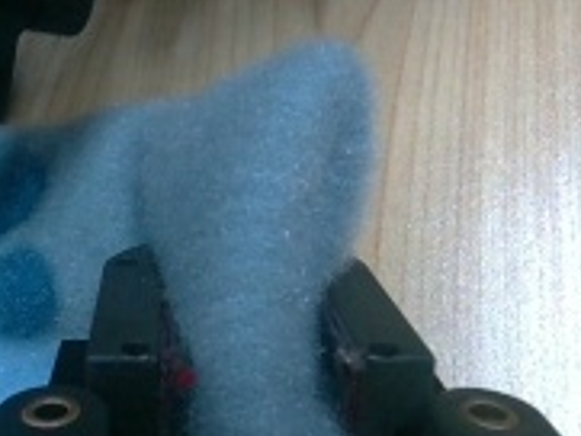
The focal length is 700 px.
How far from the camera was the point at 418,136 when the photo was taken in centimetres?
13.3

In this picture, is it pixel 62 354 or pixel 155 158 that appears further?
pixel 155 158

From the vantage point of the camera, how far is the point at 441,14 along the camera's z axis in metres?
0.146

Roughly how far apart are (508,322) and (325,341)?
0.044 meters

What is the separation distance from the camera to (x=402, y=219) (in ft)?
0.412

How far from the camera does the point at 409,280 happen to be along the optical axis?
0.120 metres

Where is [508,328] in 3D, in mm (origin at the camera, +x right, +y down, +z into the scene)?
(33, 18, 116)

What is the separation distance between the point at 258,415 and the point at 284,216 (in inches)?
0.97

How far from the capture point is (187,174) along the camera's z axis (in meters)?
0.096

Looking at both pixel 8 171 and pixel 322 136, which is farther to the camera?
pixel 8 171

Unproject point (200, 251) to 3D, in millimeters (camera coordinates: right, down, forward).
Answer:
(-12, 4, 89)

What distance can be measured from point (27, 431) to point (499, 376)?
0.076m

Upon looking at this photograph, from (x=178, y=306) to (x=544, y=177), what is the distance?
0.072 meters

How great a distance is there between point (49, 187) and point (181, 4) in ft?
0.200

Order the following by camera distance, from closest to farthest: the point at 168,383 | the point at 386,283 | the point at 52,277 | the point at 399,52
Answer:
the point at 168,383, the point at 52,277, the point at 386,283, the point at 399,52

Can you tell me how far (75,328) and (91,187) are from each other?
2.2 cm

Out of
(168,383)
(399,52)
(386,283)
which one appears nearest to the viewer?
(168,383)

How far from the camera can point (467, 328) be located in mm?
116

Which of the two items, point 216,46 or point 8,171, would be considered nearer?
point 8,171

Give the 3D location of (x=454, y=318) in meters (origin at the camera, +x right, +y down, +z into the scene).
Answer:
(0.025, 0.016, 0.117)

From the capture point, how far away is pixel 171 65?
0.144m

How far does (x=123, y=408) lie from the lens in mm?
71

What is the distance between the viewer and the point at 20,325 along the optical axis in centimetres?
9.6
